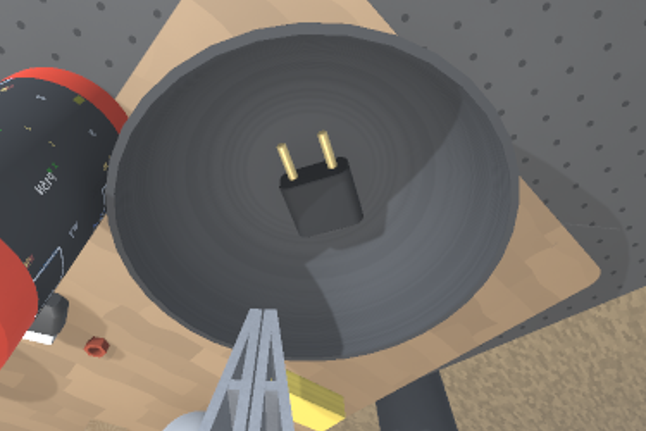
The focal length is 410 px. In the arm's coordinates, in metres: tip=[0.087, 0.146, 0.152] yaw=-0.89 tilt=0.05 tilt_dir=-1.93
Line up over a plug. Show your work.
Plug: pixel (319, 192)
Going straight down, the gripper lands at: (278, 163)
Gap right in the picture ~ 0.020 m
Gap up in the picture ~ -0.004 m
Picture right, in the arm's axes = (cos(yaw), sin(yaw)) = (cos(-0.89), sin(-0.89)) = (0.629, -0.777)
Picture up, in the arm's axes = (-sin(yaw), cos(yaw)) = (0.777, 0.629)
Move = gap right * picture right + gap up * picture up = 0.020 * (0.629, -0.777) + (-0.004) * (0.777, 0.629) = (0.009, -0.018) m
Target = tip + move = (0.087, 0.146) + (0.009, -0.018) = (0.096, 0.128) m
Distance to move = sqrt(0.009**2 + (-0.018)**2) = 0.02012 m
Lined up already (within 0.02 m)? 0.02012 >= 0.02, so no
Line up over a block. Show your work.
Block: pixel (314, 404)
Going straight down, the gripper lands at: (278, 163)
Gap right in the picture ~ 0.025 m
Gap up in the picture ~ -0.187 m
Picture right, in the arm's axes = (cos(yaw), sin(yaw)) = (cos(-0.89), sin(-0.89)) = (0.629, -0.777)
Picture up, in the arm's axes = (-sin(yaw), cos(yaw)) = (0.777, 0.629)
Move = gap right * picture right + gap up * picture up = 0.025 * (0.629, -0.777) + (-0.187) * (0.777, 0.629) = (-0.130, -0.137) m
Target = tip + move = (0.087, 0.146) + (-0.130, -0.137) = (-0.043, 0.009) m
Distance to move = sqrt((-0.130)**2 + (-0.137)**2) = 0.189 m
Lined up already (within 0.02 m)? 0.189 >= 0.02, so no
